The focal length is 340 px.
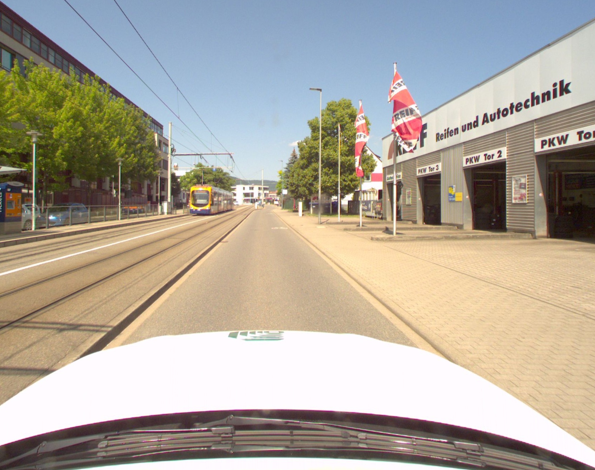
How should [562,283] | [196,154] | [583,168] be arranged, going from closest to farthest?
[562,283], [583,168], [196,154]

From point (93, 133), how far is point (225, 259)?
21.6 metres

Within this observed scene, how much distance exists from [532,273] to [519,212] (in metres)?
8.35

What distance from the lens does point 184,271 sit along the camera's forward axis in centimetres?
739

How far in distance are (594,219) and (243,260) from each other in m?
21.7

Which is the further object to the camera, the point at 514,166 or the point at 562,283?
the point at 514,166

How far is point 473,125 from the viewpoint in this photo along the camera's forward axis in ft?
55.4

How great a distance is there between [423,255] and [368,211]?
24.7 metres

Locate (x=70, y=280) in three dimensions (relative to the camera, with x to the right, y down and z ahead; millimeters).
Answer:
(-4086, 814, 5745)

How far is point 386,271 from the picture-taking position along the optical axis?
7.55 meters

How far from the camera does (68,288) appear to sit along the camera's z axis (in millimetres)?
5215

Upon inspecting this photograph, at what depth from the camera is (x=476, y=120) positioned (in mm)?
16675

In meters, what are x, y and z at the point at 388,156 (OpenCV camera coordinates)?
(6.94, -6.17, 27.73)

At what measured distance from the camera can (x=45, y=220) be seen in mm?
18091

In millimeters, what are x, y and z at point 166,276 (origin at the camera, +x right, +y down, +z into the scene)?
(-2573, 790, 6480)

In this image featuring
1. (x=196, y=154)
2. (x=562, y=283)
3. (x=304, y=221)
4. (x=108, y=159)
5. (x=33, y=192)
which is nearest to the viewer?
(x=562, y=283)

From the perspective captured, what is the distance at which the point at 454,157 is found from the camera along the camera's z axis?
18.8m

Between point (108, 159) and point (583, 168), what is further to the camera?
point (108, 159)

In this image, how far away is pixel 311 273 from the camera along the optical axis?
7.41m

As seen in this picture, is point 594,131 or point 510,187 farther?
point 510,187

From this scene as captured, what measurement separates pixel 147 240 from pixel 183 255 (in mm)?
4021

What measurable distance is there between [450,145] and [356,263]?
1374 cm

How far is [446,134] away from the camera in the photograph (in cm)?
1916
